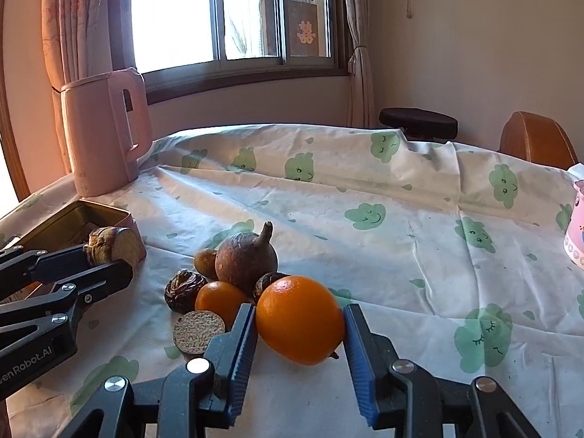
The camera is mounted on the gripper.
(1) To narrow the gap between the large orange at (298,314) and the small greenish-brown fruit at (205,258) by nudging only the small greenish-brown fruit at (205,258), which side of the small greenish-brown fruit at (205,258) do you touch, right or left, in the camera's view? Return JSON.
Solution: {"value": "left"}
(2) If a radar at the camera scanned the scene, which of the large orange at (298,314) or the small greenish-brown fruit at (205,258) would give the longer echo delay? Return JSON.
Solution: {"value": "the small greenish-brown fruit"}
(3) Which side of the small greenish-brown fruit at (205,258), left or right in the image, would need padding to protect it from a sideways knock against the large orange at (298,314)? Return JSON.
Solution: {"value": "right"}
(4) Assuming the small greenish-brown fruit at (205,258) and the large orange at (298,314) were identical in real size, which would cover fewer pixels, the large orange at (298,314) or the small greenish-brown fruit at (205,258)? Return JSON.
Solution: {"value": "the small greenish-brown fruit"}
